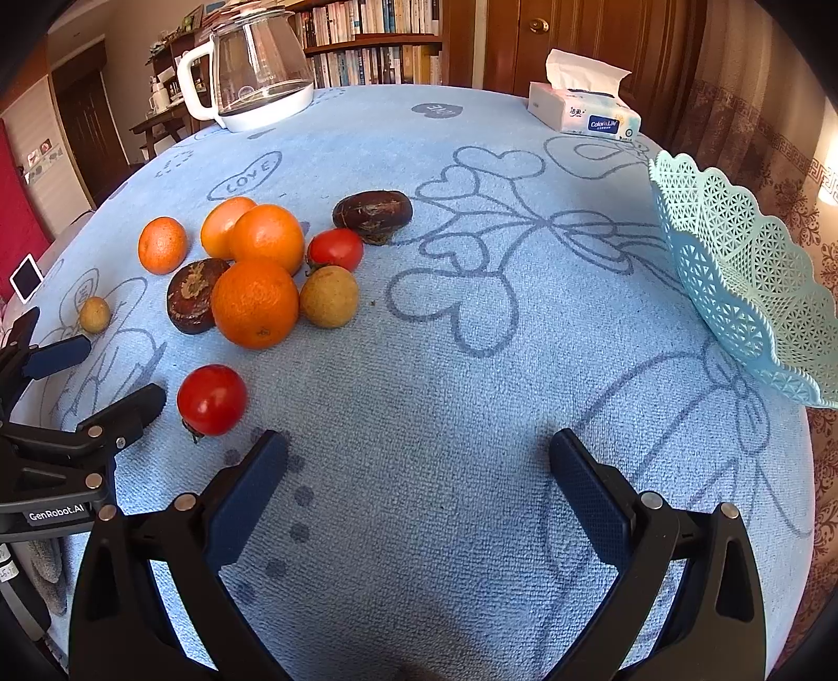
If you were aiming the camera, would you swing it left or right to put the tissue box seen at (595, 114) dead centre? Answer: right
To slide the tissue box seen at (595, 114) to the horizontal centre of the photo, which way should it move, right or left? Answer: left
